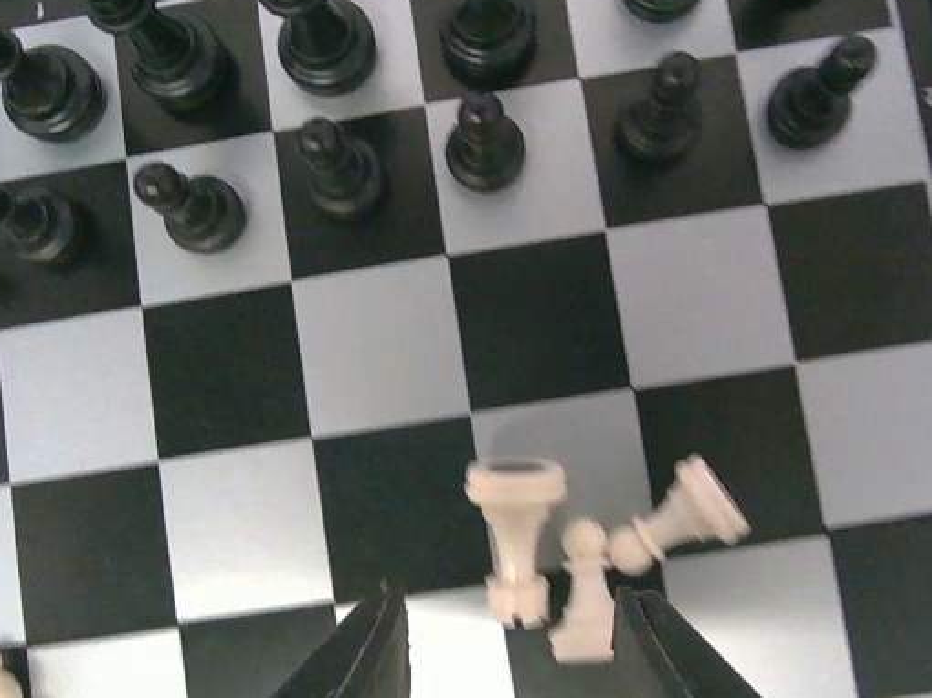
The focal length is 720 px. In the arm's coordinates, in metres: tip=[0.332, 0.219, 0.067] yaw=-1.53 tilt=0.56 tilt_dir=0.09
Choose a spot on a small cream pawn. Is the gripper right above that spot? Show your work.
Small cream pawn: at (580, 638)
Spot straight below the gripper: (515, 589)
Offset right in the picture: about 0.012 m
Offset up in the picture: about -0.007 m
Picture right, in the arm's axes = (cos(yaw), sin(yaw)) = (cos(-1.53), sin(-1.53)) = (0.041, -0.999)
Picture up, in the arm's axes = (-sin(yaw), cos(yaw)) = (0.999, 0.041)
Move = offset right * picture right + offset up * picture up = 0.012 * (0.041, -0.999) + (-0.007) * (0.999, 0.041) = (-0.007, -0.012) m
New position = tip + move = (0.332, 0.219) + (-0.007, -0.012) = (0.325, 0.207) m
Length of the move = sqrt((-0.007)^2 + (-0.012)^2) = 0.014 m
Lined up (within 0.02 m)? 0.014 < 0.02, so yes
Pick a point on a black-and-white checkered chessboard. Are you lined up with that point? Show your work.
Black-and-white checkered chessboard: at (178, 450)
Spot straight below the gripper: (515, 589)
Offset right in the picture: about -0.067 m
Offset up in the picture: about 0.025 m
Picture right, in the arm's axes = (cos(yaw), sin(yaw)) = (cos(-1.53), sin(-1.53)) = (0.041, -0.999)
Picture up, in the arm's axes = (-sin(yaw), cos(yaw)) = (0.999, 0.041)
Move = offset right * picture right + offset up * picture up = -0.067 * (0.041, -0.999) + 0.025 * (0.999, 0.041) = (0.022, 0.068) m
New position = tip + move = (0.332, 0.219) + (0.022, 0.068) = (0.354, 0.287) m
Length of the move = sqrt(0.022^2 + 0.068^2) = 0.071 m
Lined up (within 0.02 m)? 0.071 >= 0.02, so no
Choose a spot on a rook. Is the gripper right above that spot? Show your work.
Rook: at (52, 94)
Spot straight below the gripper: (515, 589)
Offset right in the picture: about -0.091 m
Offset up in the picture: about 0.094 m
Picture right, in the arm's axes = (cos(yaw), sin(yaw)) = (cos(-1.53), sin(-1.53)) = (0.041, -0.999)
Picture up, in the arm's axes = (-sin(yaw), cos(yaw)) = (0.999, 0.041)
Move = offset right * picture right + offset up * picture up = -0.091 * (0.041, -0.999) + 0.094 * (0.999, 0.041) = (0.090, 0.095) m
New position = tip + move = (0.332, 0.219) + (0.090, 0.095) = (0.422, 0.314) m
Length of the move = sqrt(0.090^2 + 0.095^2) = 0.131 m
Lined up (within 0.02 m)? 0.131 >= 0.02, so no
